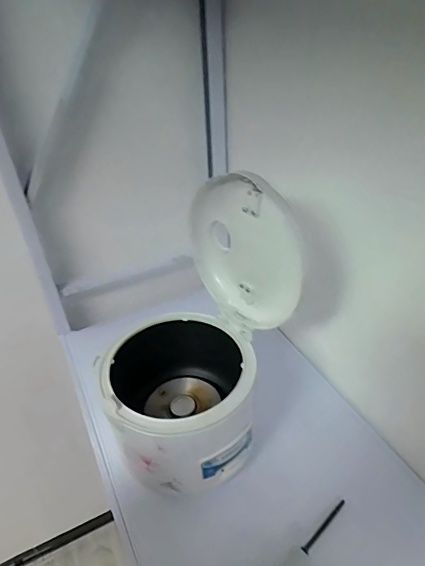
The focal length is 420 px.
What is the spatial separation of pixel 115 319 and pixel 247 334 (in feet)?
1.512

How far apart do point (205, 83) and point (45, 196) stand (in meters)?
0.339

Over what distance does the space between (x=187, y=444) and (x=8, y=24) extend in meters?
0.468

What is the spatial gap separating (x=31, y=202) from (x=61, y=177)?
70mm

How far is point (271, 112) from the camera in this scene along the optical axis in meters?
0.772

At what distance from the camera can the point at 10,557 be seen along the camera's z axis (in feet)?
4.480

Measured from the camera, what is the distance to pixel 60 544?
1.488 metres

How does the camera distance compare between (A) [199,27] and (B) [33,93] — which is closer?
(B) [33,93]

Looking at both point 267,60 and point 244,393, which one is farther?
point 267,60

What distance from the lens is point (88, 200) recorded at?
2.592 feet

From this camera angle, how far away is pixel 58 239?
80.5 cm

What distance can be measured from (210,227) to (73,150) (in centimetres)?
30.4

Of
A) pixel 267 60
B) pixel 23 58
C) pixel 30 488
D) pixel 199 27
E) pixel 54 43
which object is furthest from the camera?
pixel 30 488

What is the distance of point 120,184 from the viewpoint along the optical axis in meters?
0.799

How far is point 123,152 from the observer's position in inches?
29.82

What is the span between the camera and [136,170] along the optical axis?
796 mm

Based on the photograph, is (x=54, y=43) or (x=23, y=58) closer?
(x=23, y=58)

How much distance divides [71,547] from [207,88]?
1568 mm

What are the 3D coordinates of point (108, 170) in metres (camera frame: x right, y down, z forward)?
(-0.190, -0.206, 0.763)

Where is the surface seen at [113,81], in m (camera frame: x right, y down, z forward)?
(-0.152, -0.310, 0.643)

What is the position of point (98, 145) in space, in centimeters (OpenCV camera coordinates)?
(-19.7, -23.8, 72.5)

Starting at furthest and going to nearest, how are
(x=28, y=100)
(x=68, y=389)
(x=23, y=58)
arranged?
(x=68, y=389)
(x=28, y=100)
(x=23, y=58)

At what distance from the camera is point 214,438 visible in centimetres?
51.2
